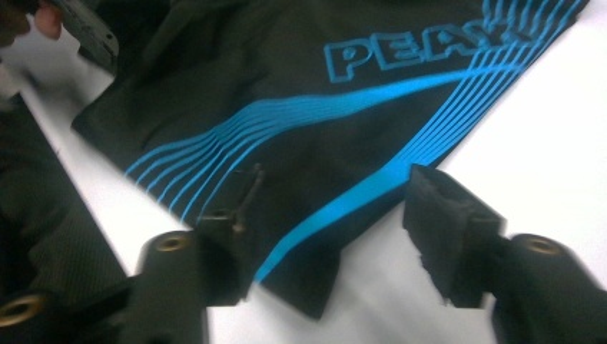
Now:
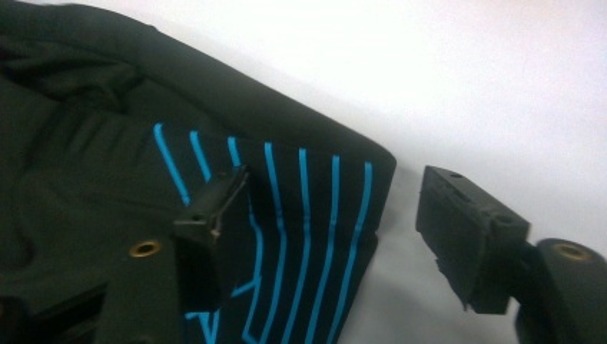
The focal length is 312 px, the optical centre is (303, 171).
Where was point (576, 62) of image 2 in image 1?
out of view
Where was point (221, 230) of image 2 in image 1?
on the gripper
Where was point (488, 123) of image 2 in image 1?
out of view
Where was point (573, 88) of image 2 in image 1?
out of view
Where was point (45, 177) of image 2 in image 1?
out of view
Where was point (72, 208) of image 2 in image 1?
out of view
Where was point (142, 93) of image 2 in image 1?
out of view
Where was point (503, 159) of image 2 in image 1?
out of view
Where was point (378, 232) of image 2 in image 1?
[576, 21]
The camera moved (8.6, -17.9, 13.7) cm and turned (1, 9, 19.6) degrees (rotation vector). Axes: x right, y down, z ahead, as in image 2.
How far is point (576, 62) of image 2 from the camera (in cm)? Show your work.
Match in image 1: out of view, so can't triangulate
Estimated depth ≈ 13.6 cm
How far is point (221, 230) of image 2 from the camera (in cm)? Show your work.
Match in image 1: it moves with the camera, so can't triangulate
Estimated depth ≈ 7.1 cm
